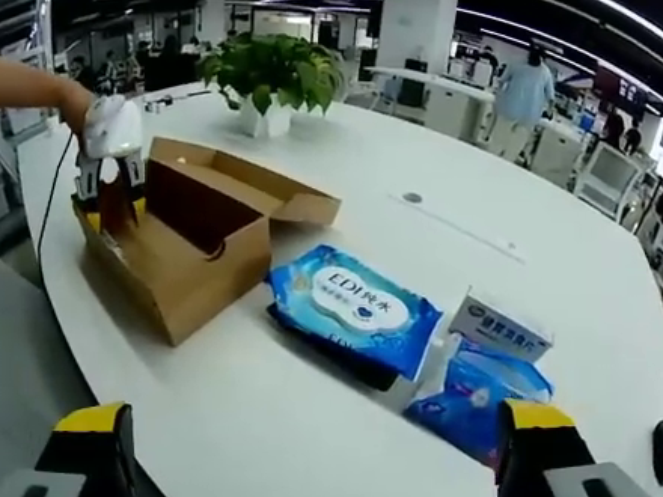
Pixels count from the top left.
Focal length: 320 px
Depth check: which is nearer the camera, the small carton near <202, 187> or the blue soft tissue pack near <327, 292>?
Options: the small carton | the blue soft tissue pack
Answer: the blue soft tissue pack
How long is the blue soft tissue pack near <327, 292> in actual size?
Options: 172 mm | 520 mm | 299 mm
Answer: 172 mm
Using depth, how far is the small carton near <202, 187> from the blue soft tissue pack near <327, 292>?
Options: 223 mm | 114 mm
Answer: 223 mm
